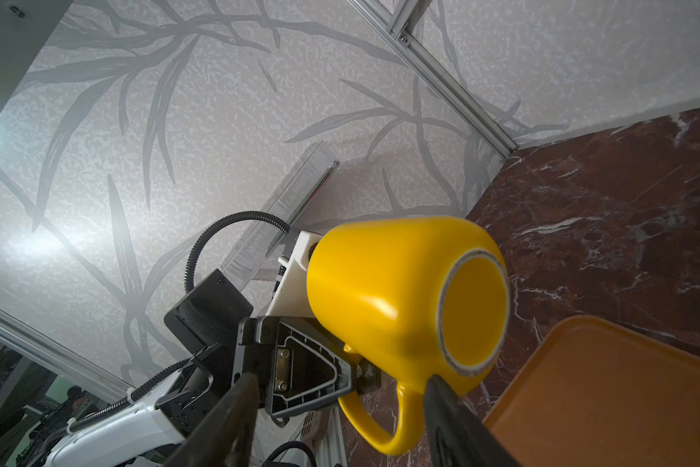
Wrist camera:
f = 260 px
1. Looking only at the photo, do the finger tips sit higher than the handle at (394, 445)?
yes
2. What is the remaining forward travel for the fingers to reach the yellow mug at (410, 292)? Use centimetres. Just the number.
1.7
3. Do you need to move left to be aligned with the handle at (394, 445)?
no
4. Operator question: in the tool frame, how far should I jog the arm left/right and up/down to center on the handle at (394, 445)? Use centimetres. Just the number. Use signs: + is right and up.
(2.9, -5.4)
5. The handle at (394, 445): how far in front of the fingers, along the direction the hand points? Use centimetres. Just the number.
0.9
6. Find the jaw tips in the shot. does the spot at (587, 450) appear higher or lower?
lower
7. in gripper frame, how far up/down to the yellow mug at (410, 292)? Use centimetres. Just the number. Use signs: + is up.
2.6
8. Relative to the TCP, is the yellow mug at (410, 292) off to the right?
yes
